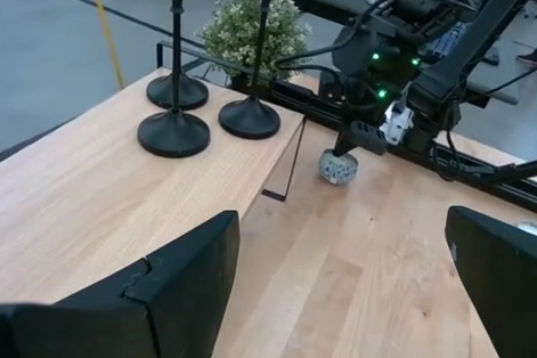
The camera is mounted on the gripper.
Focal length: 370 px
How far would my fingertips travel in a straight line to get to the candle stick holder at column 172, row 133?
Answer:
0.276m
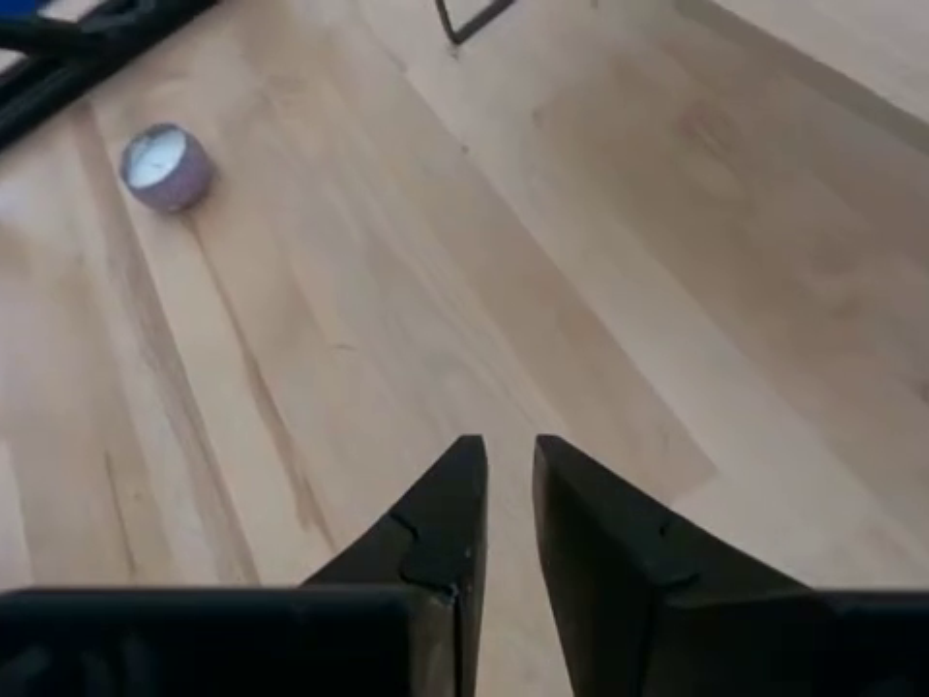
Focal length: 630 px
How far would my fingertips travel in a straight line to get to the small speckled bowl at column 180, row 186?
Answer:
0.418m
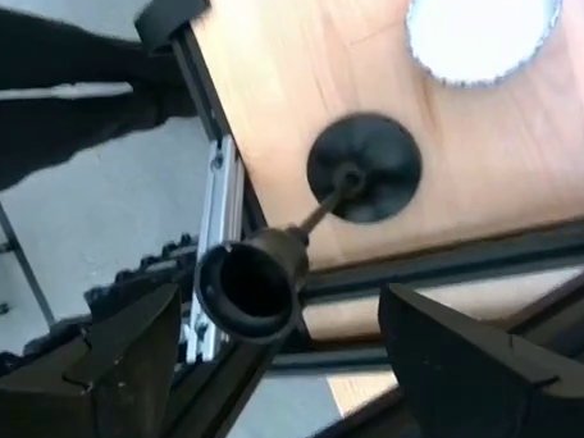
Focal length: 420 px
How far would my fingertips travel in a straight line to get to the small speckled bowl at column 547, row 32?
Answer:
0.166m
